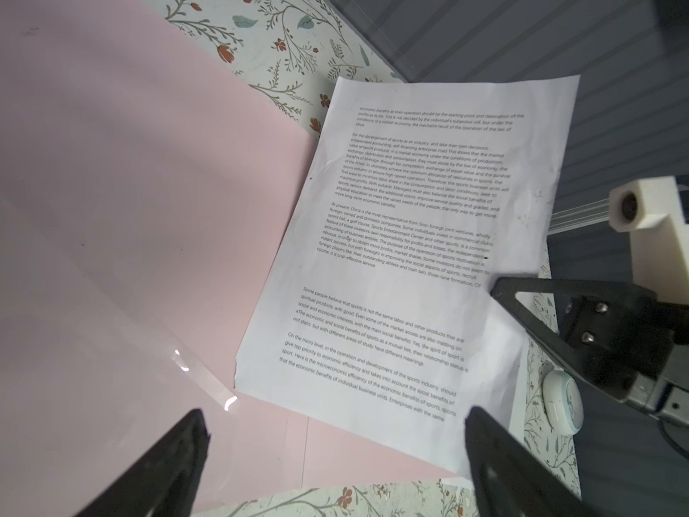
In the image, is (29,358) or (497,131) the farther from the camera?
(497,131)

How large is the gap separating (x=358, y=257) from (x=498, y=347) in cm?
12.7

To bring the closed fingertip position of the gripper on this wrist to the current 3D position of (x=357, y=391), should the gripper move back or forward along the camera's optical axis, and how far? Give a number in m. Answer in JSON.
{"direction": "forward", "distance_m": 0.138}

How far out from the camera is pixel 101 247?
18.3cm

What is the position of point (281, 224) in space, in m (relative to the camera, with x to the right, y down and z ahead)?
(-0.060, -0.030, 0.273)

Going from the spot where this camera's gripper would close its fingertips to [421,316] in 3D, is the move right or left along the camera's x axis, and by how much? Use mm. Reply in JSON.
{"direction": "right", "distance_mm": 67}

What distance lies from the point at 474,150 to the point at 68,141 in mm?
308

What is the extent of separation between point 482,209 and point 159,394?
27.6 centimetres

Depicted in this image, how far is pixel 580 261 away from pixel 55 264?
994 mm

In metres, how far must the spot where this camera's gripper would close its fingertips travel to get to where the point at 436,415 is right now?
0.16

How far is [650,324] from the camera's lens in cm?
18.9

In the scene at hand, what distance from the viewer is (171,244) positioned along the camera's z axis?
210 mm

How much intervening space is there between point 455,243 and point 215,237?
7.81 inches

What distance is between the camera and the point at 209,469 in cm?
19.7

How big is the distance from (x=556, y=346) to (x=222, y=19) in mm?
388

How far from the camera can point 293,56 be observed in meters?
0.33

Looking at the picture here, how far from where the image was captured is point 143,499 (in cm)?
6.3

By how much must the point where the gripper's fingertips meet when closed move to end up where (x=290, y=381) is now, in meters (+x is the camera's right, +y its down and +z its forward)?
(-0.041, 0.044, 0.143)

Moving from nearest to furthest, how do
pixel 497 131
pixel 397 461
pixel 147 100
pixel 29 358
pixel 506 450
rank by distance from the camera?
pixel 506 450 → pixel 29 358 → pixel 147 100 → pixel 497 131 → pixel 397 461

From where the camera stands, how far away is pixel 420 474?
1.065ft

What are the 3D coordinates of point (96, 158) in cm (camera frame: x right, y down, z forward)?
(-16.9, -6.3, 19.1)

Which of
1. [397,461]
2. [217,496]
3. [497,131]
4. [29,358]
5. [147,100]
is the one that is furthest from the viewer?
[397,461]

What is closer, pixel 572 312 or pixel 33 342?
pixel 33 342

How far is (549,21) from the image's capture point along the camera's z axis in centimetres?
42.1

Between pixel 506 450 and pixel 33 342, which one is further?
pixel 33 342

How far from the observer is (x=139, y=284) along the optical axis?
0.632ft

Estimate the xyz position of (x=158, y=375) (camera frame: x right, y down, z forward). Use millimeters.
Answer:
(-124, 73, 189)
